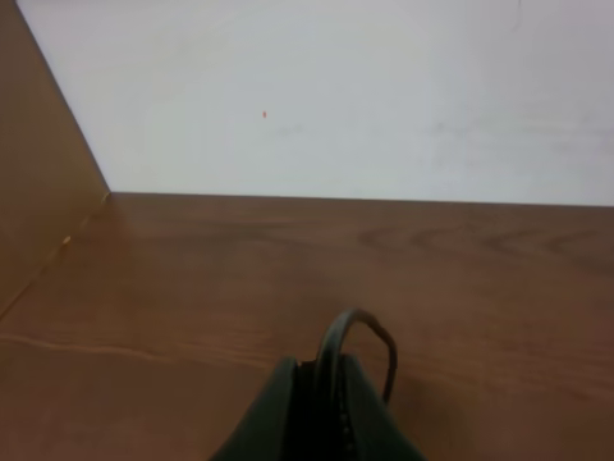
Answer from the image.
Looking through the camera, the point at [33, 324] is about 24 inches away.
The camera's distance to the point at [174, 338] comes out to 22 inches.
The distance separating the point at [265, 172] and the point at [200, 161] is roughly 5 inches.
